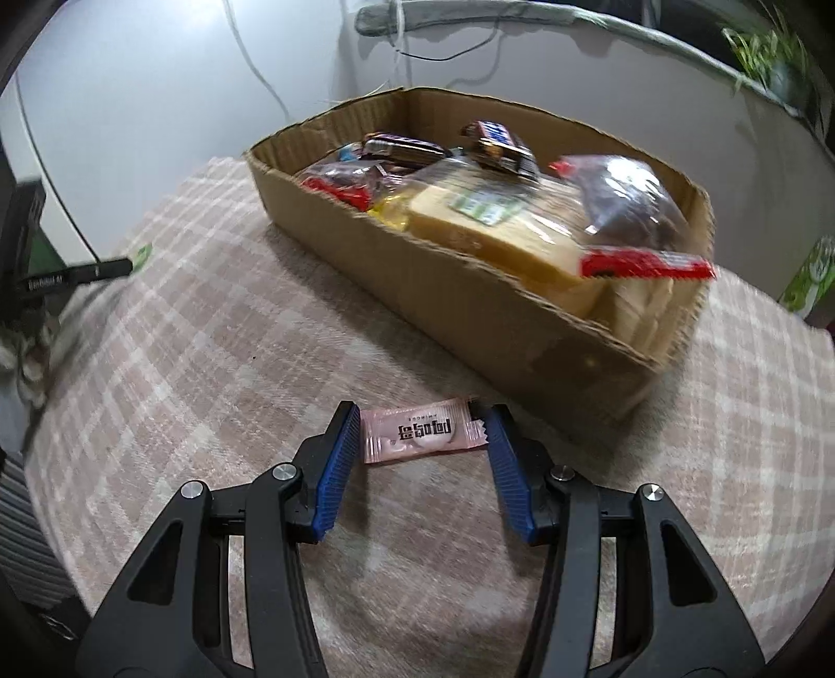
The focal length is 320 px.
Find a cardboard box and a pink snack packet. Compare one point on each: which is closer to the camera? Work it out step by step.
Cardboard box: at (561, 363), depth ≈ 8.7 cm
Pink snack packet: at (439, 427), depth ≈ 12.4 cm
Compare the depths: 8.7 < 12.4
Closer to the camera: cardboard box
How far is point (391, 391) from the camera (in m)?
0.14
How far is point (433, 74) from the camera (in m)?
0.49
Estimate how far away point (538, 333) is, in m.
0.09
